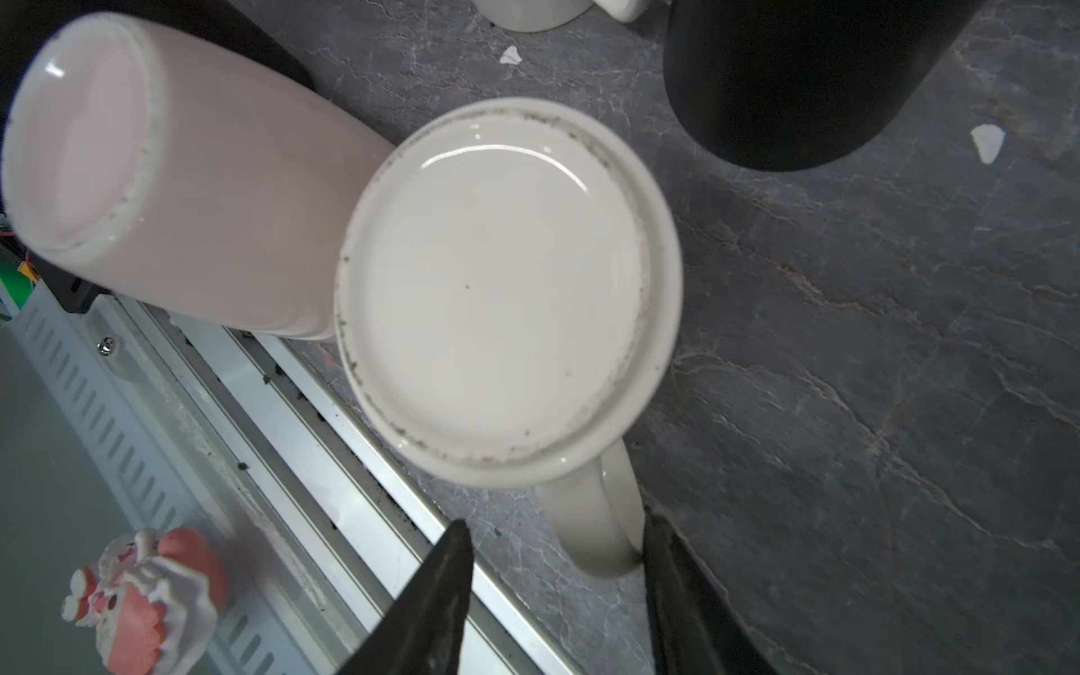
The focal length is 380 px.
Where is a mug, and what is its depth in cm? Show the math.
Pixel: (508, 293)
Edge pixels: (476, 486), (540, 100)
Size in pixels = √((540 − 476)² + (486 − 100)²) = 391 px
Physical size ≈ 7.8 cm
Depth = focal length × physical size ÷ size in pixels = 380 × 7.8 ÷ 391 = 7.6 cm
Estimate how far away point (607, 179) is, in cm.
7.4
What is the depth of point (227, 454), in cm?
19.2
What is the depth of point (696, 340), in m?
0.14
